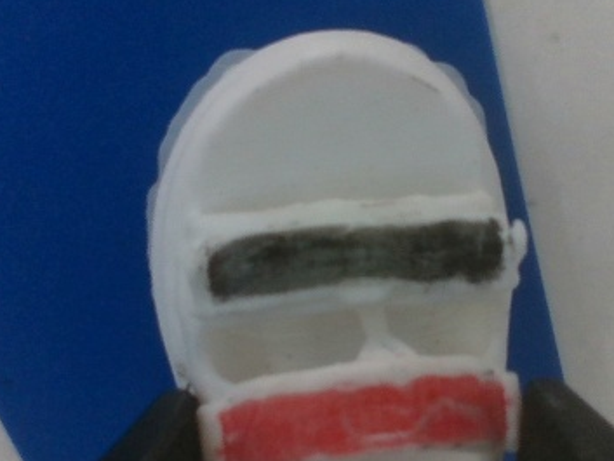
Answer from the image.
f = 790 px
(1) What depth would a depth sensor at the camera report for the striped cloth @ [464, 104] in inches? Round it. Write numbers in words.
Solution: no striped cloth in this image
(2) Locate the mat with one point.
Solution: [7, 145]
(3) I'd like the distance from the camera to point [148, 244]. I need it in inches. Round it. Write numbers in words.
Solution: six inches
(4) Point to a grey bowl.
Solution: grey bowl not found
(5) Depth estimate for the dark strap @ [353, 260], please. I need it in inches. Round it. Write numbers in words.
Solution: four inches
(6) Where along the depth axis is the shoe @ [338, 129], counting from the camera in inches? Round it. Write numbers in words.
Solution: five inches
